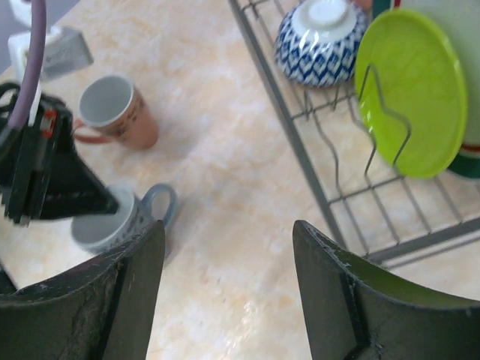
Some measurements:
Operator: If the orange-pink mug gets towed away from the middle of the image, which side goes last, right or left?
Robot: right
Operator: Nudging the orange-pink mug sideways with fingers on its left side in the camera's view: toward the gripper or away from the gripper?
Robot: toward the gripper
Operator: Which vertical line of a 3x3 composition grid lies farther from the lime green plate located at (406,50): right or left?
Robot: left
